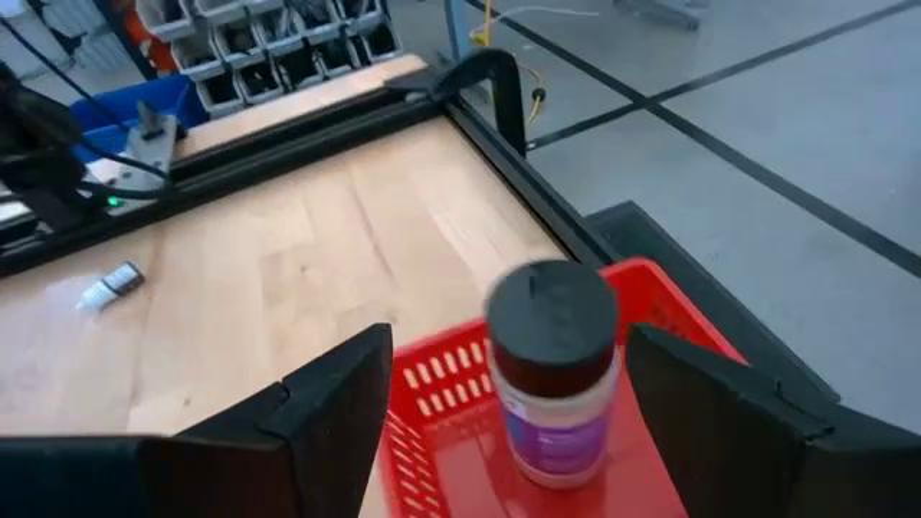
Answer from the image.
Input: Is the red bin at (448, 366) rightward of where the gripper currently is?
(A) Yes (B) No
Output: (B) No
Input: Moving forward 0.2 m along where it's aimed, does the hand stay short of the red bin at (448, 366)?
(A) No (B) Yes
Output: (A) No
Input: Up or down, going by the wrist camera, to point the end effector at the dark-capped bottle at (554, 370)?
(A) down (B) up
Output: (A) down
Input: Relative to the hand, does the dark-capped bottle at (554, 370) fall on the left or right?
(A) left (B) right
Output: (B) right
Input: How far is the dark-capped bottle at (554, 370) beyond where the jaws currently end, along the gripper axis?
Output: 0.024 m.
